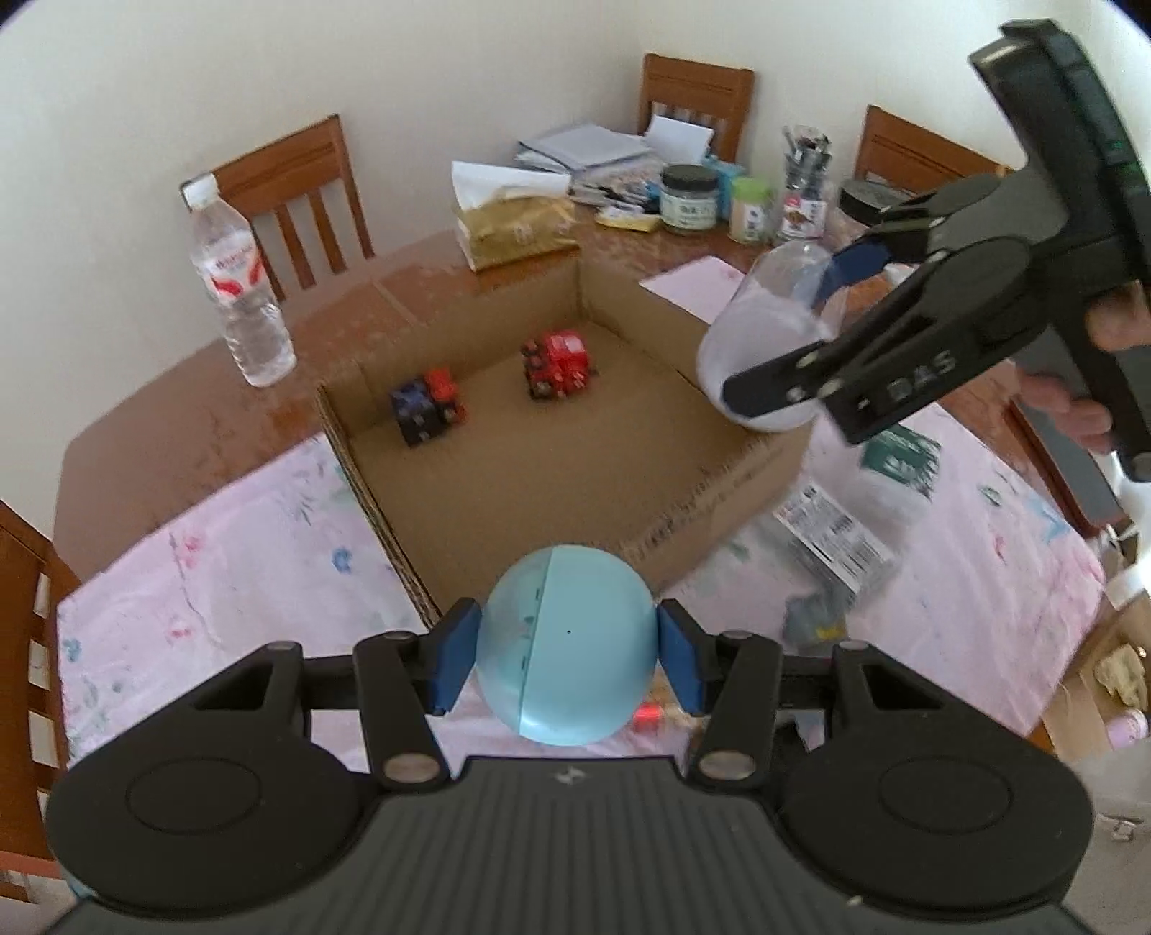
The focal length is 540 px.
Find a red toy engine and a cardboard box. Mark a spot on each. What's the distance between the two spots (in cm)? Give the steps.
Red toy engine: pixel (557, 365), depth ≈ 38.7 cm
Cardboard box: pixel (633, 469), depth ≈ 35.5 cm
Offset across the image ≈ 9.3 cm
Depth offset = 38.7 − 35.5 = 3.2 cm
Distance = √(offset across the image² + depth offset²) = √(9.3² + 3.2²) = 9.8 cm
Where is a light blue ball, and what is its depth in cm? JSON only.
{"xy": [569, 644], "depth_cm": 12.9}
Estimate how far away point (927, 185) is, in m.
0.794
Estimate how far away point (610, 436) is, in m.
0.375
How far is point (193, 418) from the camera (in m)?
0.456
